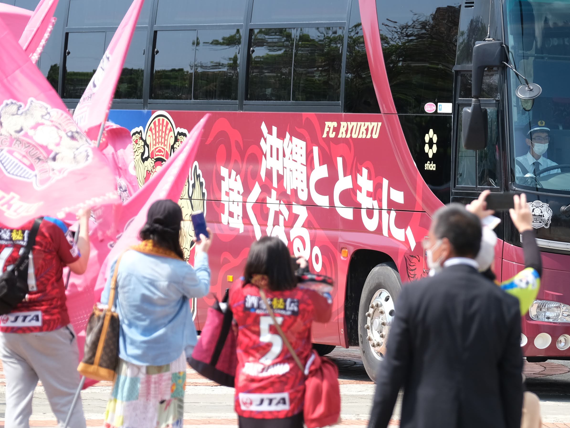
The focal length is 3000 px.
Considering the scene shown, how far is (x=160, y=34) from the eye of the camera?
110 feet

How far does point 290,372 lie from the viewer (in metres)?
14.8

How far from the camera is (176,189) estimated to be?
17.7 metres

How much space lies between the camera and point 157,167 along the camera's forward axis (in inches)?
1297

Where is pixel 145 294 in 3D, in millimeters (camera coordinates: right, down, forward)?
(-741, 428, 15991)

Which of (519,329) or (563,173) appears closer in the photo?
(519,329)

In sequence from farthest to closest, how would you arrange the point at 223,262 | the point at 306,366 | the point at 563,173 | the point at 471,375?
the point at 223,262 > the point at 563,173 > the point at 306,366 > the point at 471,375

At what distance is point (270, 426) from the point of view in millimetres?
14685

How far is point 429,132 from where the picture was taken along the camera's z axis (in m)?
27.5

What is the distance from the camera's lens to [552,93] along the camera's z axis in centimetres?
2597

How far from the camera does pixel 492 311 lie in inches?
452

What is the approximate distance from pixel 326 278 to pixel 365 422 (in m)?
8.57

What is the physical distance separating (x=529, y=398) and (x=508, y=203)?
3.10 feet

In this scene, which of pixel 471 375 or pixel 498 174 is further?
pixel 498 174

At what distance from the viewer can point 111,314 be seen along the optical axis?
16.3 meters

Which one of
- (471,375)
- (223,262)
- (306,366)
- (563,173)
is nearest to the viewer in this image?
(471,375)

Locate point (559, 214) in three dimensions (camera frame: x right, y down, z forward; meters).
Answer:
(2.34, 0.00, 25.59)

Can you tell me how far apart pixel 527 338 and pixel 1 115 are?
33.4 ft

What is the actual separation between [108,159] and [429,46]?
25.2 feet

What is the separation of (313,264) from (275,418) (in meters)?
15.2

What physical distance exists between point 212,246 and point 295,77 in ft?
7.86

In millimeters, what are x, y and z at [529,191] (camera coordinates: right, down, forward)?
(2098, -195, 25717)

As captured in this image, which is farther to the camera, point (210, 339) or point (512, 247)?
point (512, 247)
